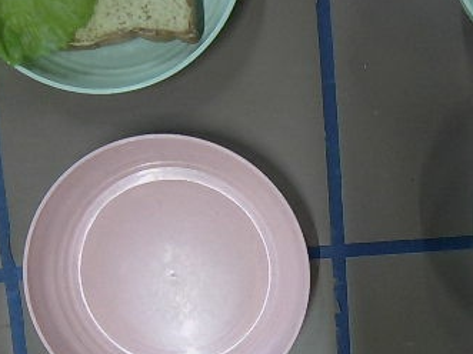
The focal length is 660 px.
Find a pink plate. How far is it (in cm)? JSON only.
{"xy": [167, 259], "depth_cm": 49.2}
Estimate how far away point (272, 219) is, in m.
0.486
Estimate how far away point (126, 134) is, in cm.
48.1
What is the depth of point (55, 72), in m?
0.454
